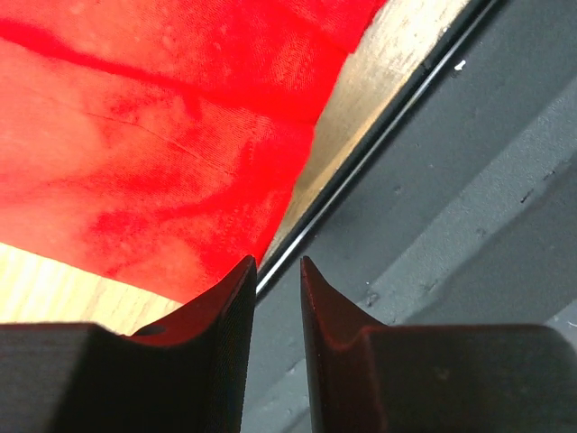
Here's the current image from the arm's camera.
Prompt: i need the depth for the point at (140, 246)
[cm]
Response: Approx. 16.5 cm

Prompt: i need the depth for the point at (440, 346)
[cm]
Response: Approx. 3.3 cm

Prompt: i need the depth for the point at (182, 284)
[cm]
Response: Approx. 17.3 cm

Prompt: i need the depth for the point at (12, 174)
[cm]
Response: Approx. 15.5 cm

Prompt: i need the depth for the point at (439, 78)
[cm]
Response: Approx. 13.3 cm

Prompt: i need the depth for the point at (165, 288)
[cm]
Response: Approx. 17.5 cm

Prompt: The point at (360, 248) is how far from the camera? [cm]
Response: Approx. 16.6 cm

